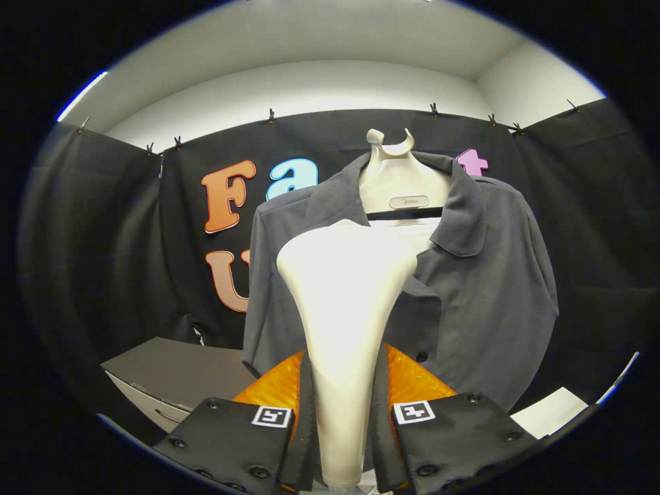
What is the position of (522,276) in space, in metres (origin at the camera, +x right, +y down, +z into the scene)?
(0.256, 0.042, 0.217)

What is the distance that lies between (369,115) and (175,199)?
111.8 centimetres

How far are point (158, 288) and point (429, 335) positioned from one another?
117.3 centimetres

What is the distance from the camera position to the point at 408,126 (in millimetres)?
919

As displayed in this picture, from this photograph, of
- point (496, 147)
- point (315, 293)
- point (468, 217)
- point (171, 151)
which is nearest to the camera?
point (315, 293)

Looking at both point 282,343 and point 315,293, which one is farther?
point 282,343

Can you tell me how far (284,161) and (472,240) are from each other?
94.0cm

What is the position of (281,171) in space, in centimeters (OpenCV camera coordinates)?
(-22.4, -39.8, 96.2)

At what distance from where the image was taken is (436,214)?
250 millimetres

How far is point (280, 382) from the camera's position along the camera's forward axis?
3.45 inches

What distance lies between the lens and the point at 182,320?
937 millimetres

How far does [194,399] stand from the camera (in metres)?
0.292

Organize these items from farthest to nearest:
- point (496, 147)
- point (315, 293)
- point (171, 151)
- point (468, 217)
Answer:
point (171, 151) > point (496, 147) > point (468, 217) > point (315, 293)

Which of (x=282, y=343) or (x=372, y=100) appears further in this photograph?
(x=372, y=100)

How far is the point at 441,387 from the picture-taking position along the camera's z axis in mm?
72

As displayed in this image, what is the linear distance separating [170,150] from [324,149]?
0.952 m

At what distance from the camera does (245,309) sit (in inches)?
38.55

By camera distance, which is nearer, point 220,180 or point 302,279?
point 302,279

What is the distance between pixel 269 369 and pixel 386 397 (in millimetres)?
181

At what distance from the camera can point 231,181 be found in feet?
3.206

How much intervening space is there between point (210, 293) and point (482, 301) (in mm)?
1127

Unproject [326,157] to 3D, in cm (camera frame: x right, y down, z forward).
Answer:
(-1.9, -46.7, 94.8)

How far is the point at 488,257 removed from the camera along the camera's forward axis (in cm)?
22.8
